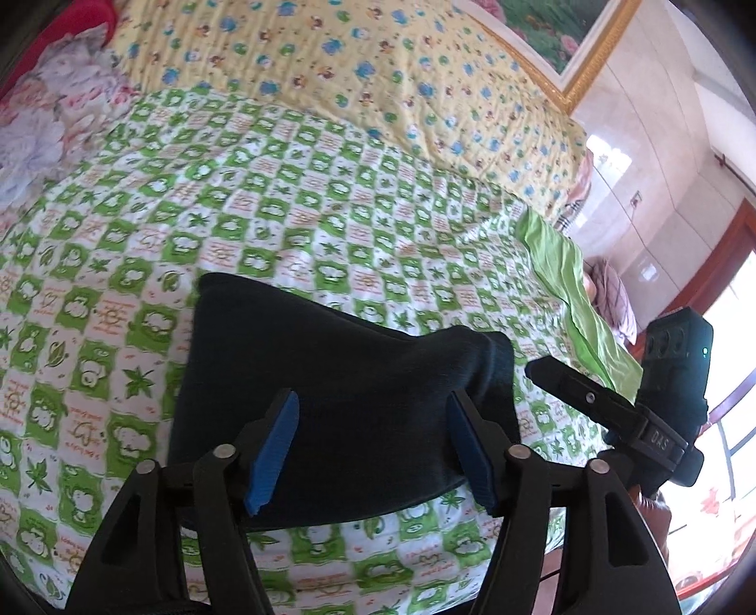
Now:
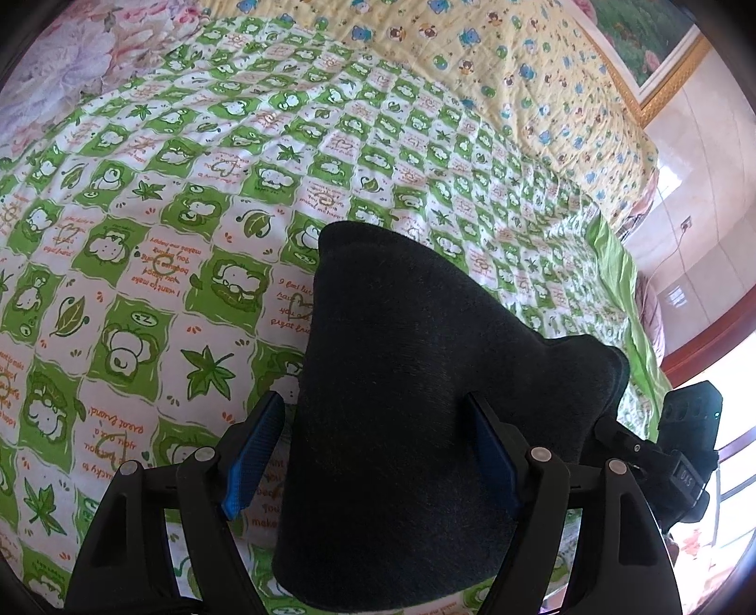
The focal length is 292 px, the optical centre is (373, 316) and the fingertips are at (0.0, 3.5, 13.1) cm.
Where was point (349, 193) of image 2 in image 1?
[243, 244]
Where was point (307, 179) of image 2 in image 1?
[209, 239]
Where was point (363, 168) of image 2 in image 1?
[259, 219]
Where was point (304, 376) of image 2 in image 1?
[182, 388]
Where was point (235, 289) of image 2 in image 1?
[155, 328]
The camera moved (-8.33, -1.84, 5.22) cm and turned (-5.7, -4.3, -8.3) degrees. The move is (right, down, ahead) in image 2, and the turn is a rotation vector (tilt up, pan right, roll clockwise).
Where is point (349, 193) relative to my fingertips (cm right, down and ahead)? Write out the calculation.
Same point in image 1: (243, 244)
Lens distortion: too large to triangulate
Depth by eye ~ 22.9 cm
Right of the camera ~ -2.0 cm
Down from the camera ~ -10.3 cm
From the fingertips = (right, down, depth) - fingertips = (-2.0, -10.3, 22.9) - (0.0, 3.5, 13.1) = (-2.0, -13.8, 9.8) cm
Between the fingers? no
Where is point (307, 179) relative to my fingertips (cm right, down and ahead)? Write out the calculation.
Same point in image 1: (209, 239)
Lens distortion: too large to triangulate
Depth by eye ~ 21.1 cm
Right of the camera ~ -5.2 cm
Down from the camera ~ -10.9 cm
From the fingertips = (right, down, depth) - fingertips = (-5.2, -10.9, 21.1) - (0.0, 3.5, 13.1) = (-5.2, -14.4, 8.0) cm
Between the fingers? no
